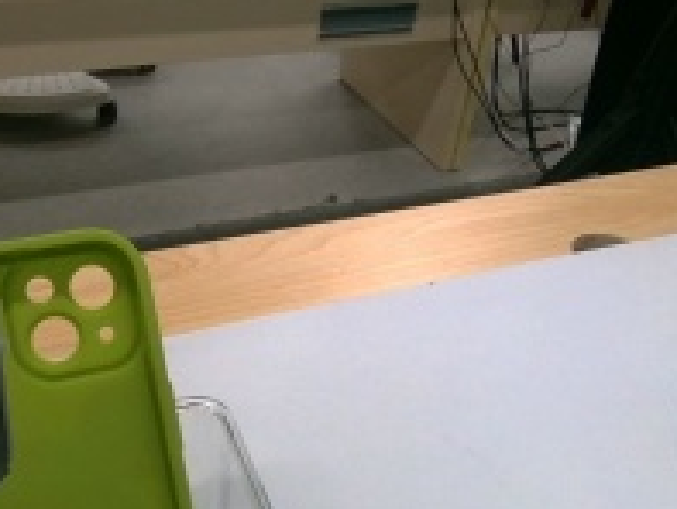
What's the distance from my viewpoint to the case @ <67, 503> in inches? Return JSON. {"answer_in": 7.6}
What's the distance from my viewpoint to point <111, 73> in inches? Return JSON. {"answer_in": 80.3}
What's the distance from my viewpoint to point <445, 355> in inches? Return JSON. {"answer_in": 14.0}
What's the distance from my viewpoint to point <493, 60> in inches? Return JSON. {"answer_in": 70.0}
